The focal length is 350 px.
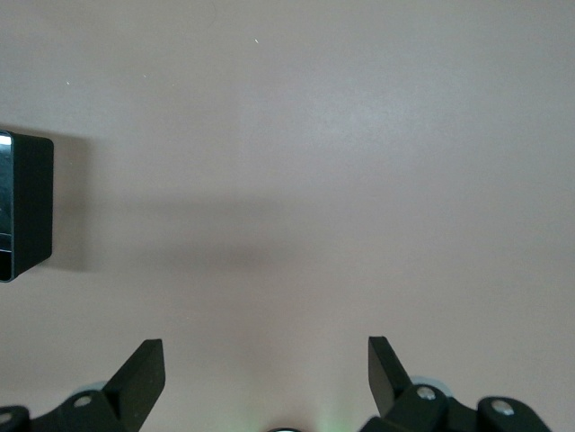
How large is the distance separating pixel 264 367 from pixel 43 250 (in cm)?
46.4

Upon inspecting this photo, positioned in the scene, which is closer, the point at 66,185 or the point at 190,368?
the point at 66,185

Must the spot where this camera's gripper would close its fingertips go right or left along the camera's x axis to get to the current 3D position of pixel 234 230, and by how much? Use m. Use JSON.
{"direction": "left", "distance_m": 0.091}

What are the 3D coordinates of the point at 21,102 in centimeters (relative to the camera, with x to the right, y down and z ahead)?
(-47.2, -20.2, 60.5)

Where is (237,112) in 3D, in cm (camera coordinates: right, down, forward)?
(-8.9, -18.0, 59.3)

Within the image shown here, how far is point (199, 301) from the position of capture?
665mm

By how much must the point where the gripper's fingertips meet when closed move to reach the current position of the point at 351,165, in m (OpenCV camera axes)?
(0.118, -0.150, 0.439)

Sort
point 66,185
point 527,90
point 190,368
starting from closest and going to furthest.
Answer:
point 527,90, point 66,185, point 190,368

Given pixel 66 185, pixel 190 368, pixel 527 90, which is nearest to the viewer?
pixel 527 90

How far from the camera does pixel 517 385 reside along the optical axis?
672 mm

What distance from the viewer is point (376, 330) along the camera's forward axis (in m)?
0.661

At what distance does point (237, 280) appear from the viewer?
25.74 inches

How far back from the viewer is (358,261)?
2.088 ft

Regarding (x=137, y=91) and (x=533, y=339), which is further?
(x=533, y=339)

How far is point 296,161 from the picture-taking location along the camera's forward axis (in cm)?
60.5

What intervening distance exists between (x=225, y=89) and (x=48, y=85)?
12.28 inches

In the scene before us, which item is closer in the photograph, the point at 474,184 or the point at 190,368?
the point at 474,184

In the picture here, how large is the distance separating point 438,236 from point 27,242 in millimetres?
703

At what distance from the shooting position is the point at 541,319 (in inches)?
25.33

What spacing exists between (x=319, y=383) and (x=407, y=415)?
2.155 ft

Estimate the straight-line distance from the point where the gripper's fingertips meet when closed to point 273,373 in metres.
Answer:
0.583

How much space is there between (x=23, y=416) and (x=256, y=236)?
0.537 metres

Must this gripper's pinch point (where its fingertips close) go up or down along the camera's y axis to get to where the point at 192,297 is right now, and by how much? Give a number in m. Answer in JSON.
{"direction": "down", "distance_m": 0.093}

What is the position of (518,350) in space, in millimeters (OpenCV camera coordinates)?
(437, 254, 657)

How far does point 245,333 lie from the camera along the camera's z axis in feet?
2.213

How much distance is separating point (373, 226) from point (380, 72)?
0.260 meters

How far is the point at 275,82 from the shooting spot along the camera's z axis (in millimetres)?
581
